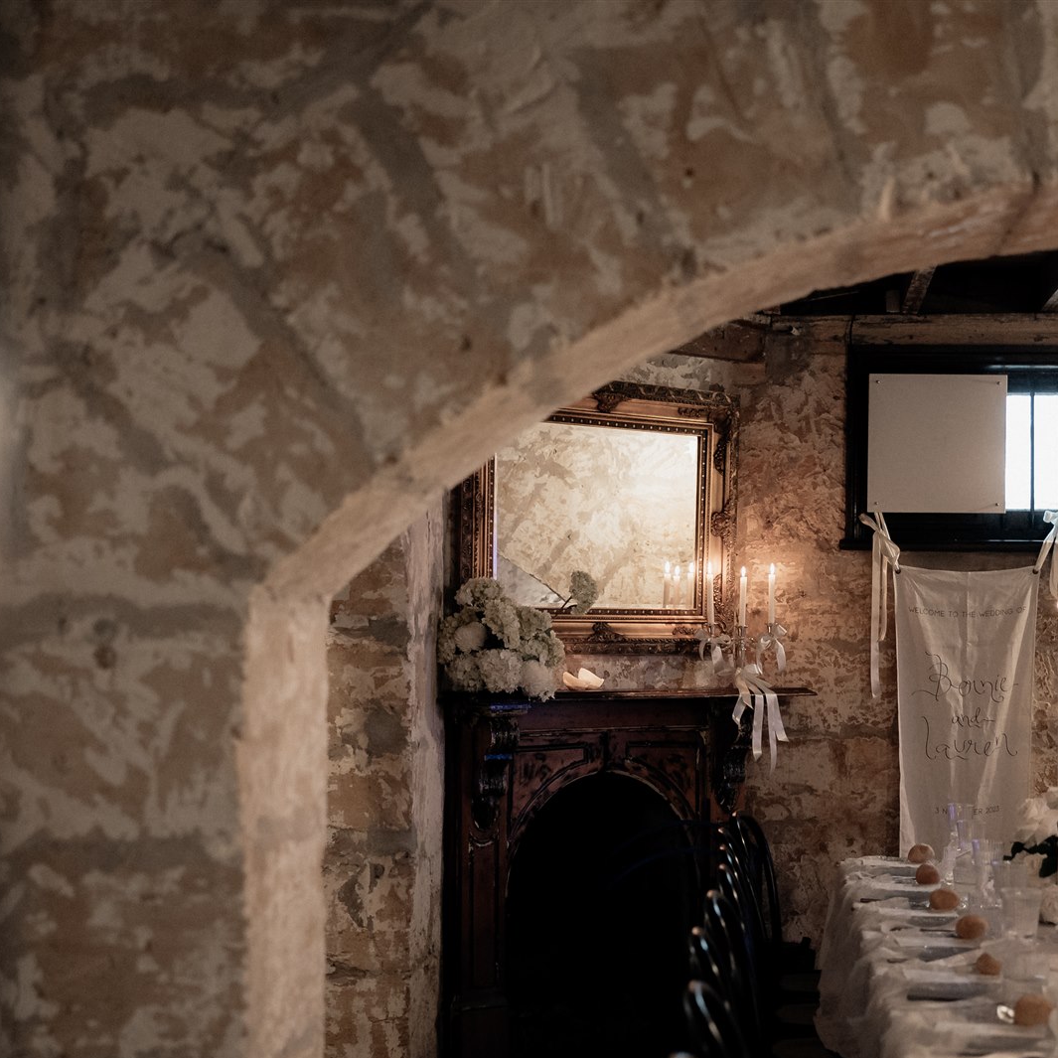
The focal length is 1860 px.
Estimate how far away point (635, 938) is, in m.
4.314
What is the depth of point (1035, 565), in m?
4.190
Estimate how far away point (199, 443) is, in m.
1.687
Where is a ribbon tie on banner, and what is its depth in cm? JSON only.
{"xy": [877, 594], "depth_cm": 418.7}
